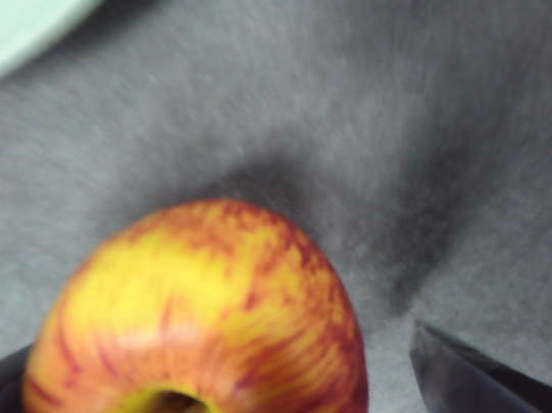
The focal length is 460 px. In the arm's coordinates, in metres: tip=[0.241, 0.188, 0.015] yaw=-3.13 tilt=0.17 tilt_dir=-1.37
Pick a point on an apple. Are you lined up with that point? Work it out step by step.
Apple: pixel (194, 338)
Spot straight below the gripper: (252, 332)
Gap right in the picture ~ -0.008 m
Gap up in the picture ~ 0.022 m
Picture right, in the arm's axes = (cos(yaw), sin(yaw)) = (cos(-3.13), sin(-3.13)) = (-1.000, -0.012)
Picture up, in the arm's axes = (-sin(yaw), cos(yaw)) = (0.012, -1.000)
Move = gap right * picture right + gap up * picture up = -0.008 * (-1.000, -0.012) + 0.022 * (0.012, -1.000) = (0.008, -0.022) m
Goal = tip + move = (0.241, 0.188) + (0.008, -0.022) = (0.249, 0.166) m
Distance to move = sqrt(0.008**2 + (-0.022)**2) = 0.023 m
Lined up (within 0.02 m)? 0.023 >= 0.02, so no
